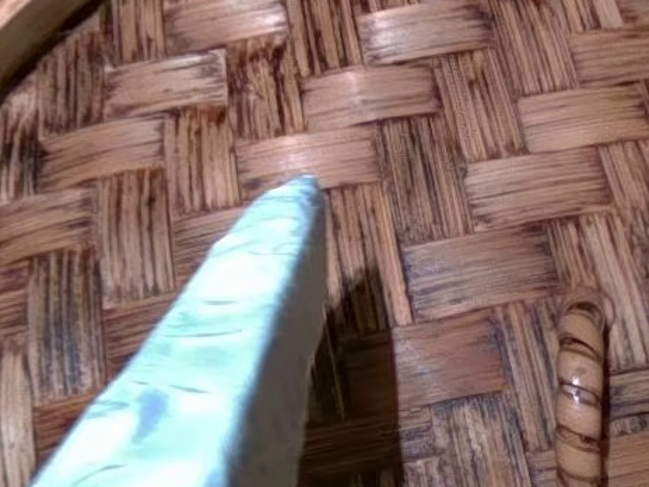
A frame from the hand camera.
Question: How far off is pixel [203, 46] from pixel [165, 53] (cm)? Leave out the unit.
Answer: 0.8

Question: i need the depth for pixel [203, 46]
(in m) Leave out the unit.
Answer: 0.184

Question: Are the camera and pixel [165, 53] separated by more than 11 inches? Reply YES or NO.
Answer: NO.

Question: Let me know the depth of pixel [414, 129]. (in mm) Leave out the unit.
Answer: 165

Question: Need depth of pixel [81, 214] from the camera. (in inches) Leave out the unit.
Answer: 6.9

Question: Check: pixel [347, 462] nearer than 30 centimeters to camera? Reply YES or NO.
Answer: YES.

